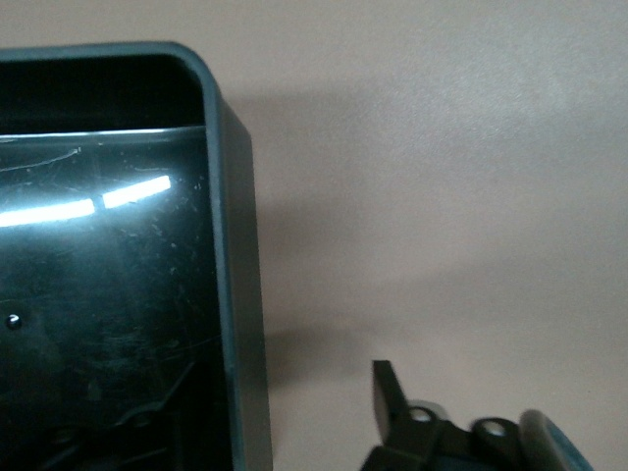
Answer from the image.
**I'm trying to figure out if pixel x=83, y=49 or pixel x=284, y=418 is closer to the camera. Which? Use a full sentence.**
Depth-wise, of pixel x=83, y=49 and pixel x=284, y=418, the nearer is pixel x=83, y=49.

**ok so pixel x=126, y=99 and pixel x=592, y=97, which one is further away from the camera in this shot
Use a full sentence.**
Of the two, pixel x=126, y=99 and pixel x=592, y=97, the farther is pixel x=592, y=97.

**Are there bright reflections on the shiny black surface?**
Yes, there are.

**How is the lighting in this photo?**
Rather dim, with soft shadows and some glare.

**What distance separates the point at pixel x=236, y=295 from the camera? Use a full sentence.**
Judging by eye, the point at pixel x=236, y=295 is 12.1 cm from the camera.

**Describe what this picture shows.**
A black tray-like object with a shiny, scratched inner surface sits on a plain beige surface, with part of a black gripper at the bottom edge.

